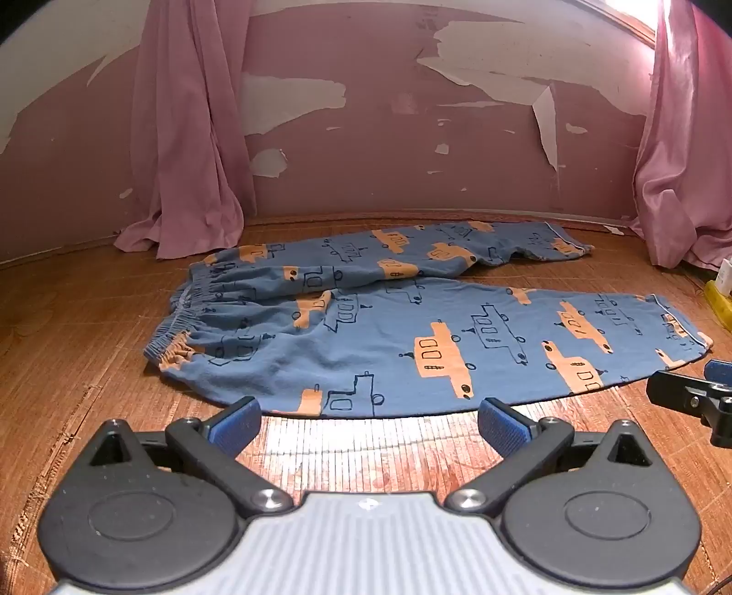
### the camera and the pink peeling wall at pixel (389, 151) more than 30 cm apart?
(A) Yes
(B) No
A

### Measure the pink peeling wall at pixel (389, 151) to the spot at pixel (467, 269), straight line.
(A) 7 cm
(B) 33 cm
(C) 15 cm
B

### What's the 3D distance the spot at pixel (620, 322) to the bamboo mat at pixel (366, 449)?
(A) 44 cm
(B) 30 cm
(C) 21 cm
B

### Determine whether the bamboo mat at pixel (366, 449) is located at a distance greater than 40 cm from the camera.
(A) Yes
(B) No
B

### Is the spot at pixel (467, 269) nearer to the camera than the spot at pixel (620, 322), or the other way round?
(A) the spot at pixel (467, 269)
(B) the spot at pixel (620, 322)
B

